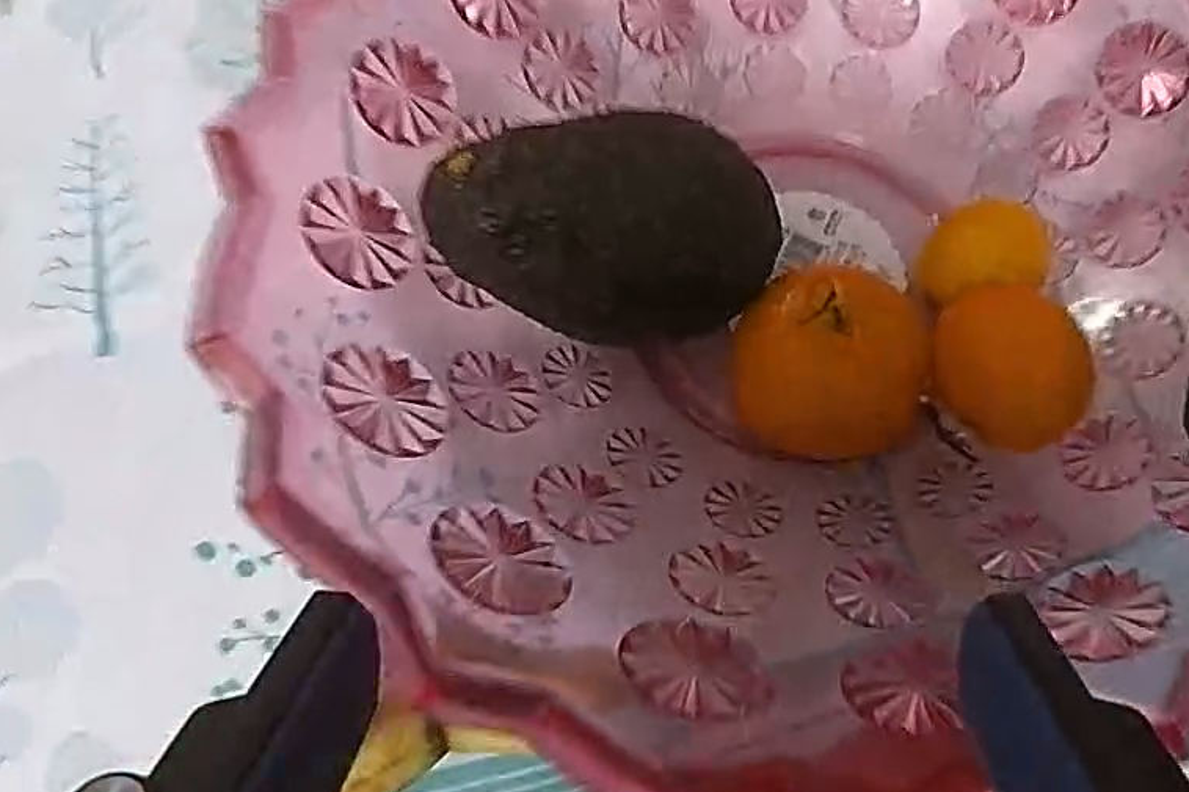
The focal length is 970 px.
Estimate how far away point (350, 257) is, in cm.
20.7
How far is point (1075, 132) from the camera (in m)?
0.250
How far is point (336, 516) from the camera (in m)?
0.162
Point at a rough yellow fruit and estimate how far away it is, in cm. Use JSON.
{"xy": [989, 242], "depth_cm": 22.4}
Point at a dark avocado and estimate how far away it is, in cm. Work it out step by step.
Pixel: (623, 228)
Opposite edges: (446, 261), (775, 202)
Apparent span = √((775 − 446)² + (261 − 202)²) = 334 px
Real span ≈ 7.5 cm
Distance = focal length × real span / apparent span = 970 × 7.5 / 334 = 21.8 cm
